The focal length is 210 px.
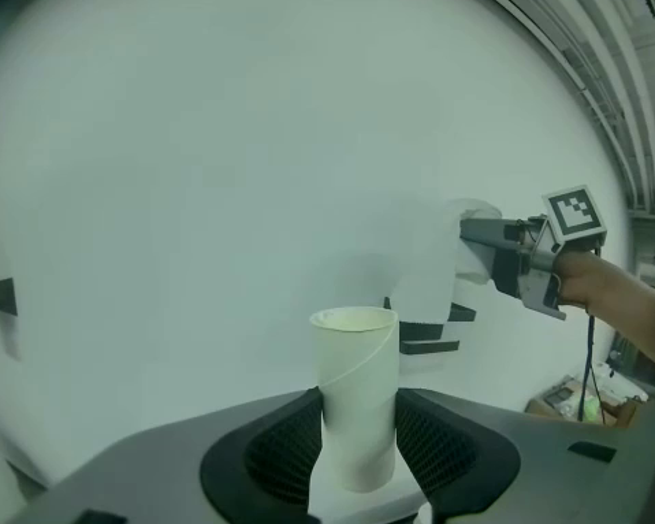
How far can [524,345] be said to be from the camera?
496 millimetres

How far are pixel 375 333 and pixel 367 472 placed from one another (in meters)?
0.084

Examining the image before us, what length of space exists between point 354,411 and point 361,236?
326mm

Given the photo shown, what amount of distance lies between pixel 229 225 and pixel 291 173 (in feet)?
0.444

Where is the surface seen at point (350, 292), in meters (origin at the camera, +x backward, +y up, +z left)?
(-0.378, -0.055, -0.043)

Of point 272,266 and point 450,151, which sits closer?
point 272,266

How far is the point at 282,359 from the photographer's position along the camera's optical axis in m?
0.359

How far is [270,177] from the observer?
345 mm

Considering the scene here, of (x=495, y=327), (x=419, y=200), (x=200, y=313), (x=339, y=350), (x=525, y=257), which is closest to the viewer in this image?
(x=339, y=350)

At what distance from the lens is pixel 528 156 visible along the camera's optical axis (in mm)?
478

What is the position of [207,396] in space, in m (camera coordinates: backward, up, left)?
(-0.334, -0.253, 0.248)

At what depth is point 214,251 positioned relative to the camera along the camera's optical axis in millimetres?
332

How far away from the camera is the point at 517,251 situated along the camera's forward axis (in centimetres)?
19.5

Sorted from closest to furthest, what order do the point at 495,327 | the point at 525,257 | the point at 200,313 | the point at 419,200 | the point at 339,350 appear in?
the point at 339,350 < the point at 525,257 < the point at 200,313 < the point at 419,200 < the point at 495,327

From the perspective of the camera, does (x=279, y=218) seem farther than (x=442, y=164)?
No

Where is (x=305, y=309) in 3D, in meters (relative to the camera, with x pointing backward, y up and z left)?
(-0.364, -0.085, 0.040)

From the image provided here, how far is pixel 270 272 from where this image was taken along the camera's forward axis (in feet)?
1.151

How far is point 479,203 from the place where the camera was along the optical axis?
0.790 feet

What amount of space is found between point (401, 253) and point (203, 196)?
1.218 ft

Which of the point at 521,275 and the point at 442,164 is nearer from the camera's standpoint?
the point at 521,275

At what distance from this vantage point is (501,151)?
0.446 meters

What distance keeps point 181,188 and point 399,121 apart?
0.430 meters

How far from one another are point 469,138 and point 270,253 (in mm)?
544
